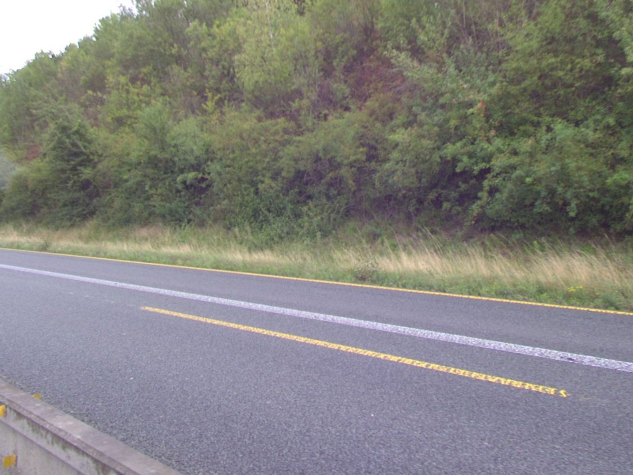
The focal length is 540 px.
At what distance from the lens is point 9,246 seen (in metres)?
23.0

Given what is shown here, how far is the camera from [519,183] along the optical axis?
1107 centimetres

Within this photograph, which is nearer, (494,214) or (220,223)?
(494,214)

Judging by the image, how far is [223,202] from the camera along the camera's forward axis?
1874 centimetres

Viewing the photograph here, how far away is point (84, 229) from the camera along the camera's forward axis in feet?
81.9

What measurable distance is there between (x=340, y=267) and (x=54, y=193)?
68.4 ft

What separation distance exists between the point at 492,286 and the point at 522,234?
290 cm

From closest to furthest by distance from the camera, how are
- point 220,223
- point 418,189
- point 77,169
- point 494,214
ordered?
point 494,214, point 418,189, point 220,223, point 77,169

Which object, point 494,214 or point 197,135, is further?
point 197,135

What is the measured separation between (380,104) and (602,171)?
7056 millimetres

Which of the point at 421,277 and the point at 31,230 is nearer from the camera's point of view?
the point at 421,277

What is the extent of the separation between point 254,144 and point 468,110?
7.50 meters

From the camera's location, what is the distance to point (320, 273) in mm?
11629

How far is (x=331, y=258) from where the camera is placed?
43.9 ft

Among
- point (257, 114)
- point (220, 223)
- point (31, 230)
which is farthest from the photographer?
point (31, 230)

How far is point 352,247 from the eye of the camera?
14.3m

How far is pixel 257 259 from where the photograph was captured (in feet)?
45.1

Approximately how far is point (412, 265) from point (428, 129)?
3.55 metres

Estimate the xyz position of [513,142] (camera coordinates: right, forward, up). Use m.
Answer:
(4.63, 12.67, 2.18)

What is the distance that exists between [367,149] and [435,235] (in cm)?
328

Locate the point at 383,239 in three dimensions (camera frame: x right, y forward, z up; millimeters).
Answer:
(1725, 14138, -33)

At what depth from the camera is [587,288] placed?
830 cm

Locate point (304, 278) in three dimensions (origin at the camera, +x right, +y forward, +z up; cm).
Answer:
(-27, 1159, -84)
